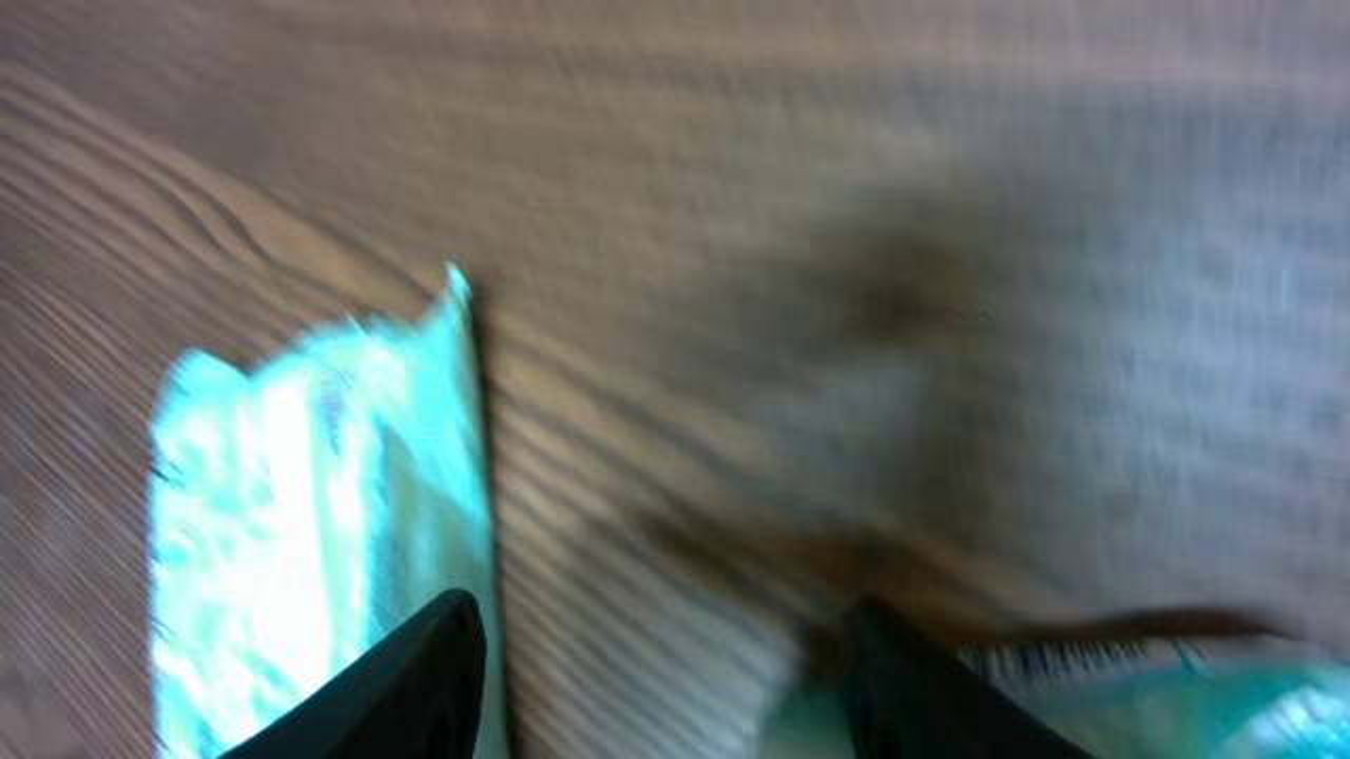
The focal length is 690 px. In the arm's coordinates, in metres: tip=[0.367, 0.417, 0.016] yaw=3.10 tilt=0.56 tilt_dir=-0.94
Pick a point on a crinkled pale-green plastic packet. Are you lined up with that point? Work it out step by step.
Crinkled pale-green plastic packet: at (321, 517)
Where the gripper would land: (716, 584)
Offset right in the image ≈ -0.064 m
Offset up in the image ≈ 0.010 m
Image right, in the arm's axes = (cos(yaw), sin(yaw)) = (cos(3.10), sin(3.10)) = (-0.999, 0.042)
Image up, in the arm's axes = (-sin(yaw), cos(yaw)) = (-0.042, -0.999)
Move = offset right × image right + offset up × image up = -0.064 × (-0.999, 0.042) + 0.010 × (-0.042, -0.999) = (0.064, -0.013) m
New position = tip + move = (0.367, 0.417) + (0.064, -0.013) = (0.431, 0.404) m
Length of the move = √(0.064² + (-0.013)²) = 0.065 m
Lined up (within 0.02 m)? 0.065 ≥ 0.02, so no
